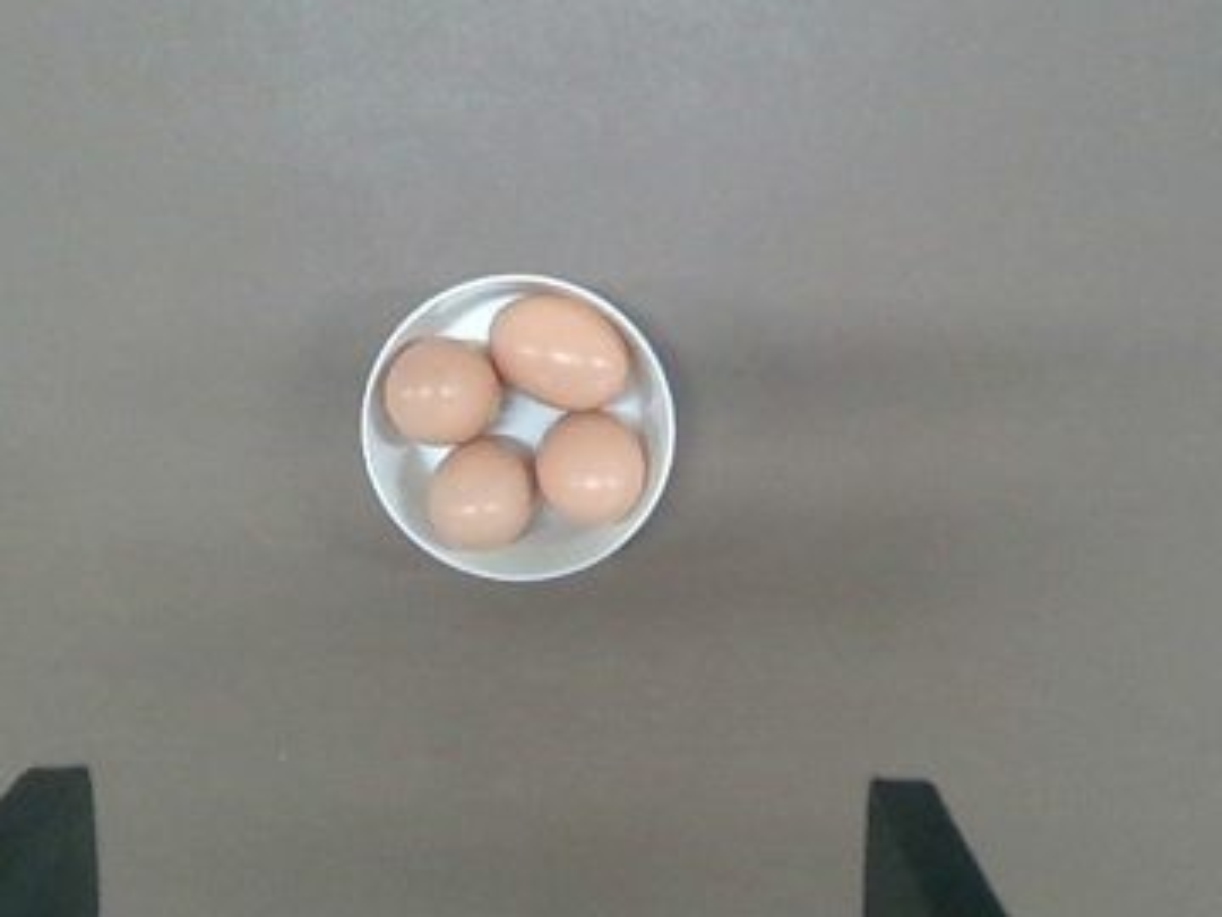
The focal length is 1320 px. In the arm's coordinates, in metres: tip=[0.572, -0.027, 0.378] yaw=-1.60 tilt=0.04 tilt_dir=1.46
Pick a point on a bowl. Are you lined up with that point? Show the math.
Bowl: at (551, 548)
Going straight down, the gripper lands at: (574, 388)
Error right in the image ≈ -0.009 m
Error up in the image ≈ -0.064 m
Image right, in the arm's axes = (cos(yaw), sin(yaw)) = (cos(-1.60), sin(-1.60)) = (-0.029, -1.000)
Image up, in the arm's axes = (-sin(yaw), cos(yaw)) = (1.000, -0.029)
Move = error right × image right + error up × image up = -0.009 × (-0.029, -1.000) + (-0.064) × (1.000, -0.029) = (-0.064, 0.011) m
Target = tip + move = (0.572, -0.027) + (-0.064, 0.011) = (0.508, -0.016) m
Length of the move = √((-0.064)² + 0.011²) = 0.065 m
Lined up (within 0.02 m)? 0.065 ≥ 0.02, so no
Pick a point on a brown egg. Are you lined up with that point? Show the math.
Brown egg: at (588, 453)
Going straight down, the gripper lands at: (574, 388)
Error right in the image ≈ 0.006 m
Error up in the image ≈ -0.025 m
Image right, in the arm's axes = (cos(yaw), sin(yaw)) = (cos(-1.60), sin(-1.60)) = (-0.029, -1.000)
Image up, in the arm's axes = (-sin(yaw), cos(yaw)) = (1.000, -0.029)
Move = error right × image right + error up × image up = 0.006 × (-0.029, -1.000) + (-0.025) × (1.000, -0.029) = (-0.025, -0.005) m
Target = tip + move = (0.572, -0.027) + (-0.025, -0.005) = (0.547, -0.032) m
Length of the move = √((-0.025)² + (-0.005)²) = 0.025 m
Lined up (within 0.02 m)? 0.025 ≥ 0.02, so no
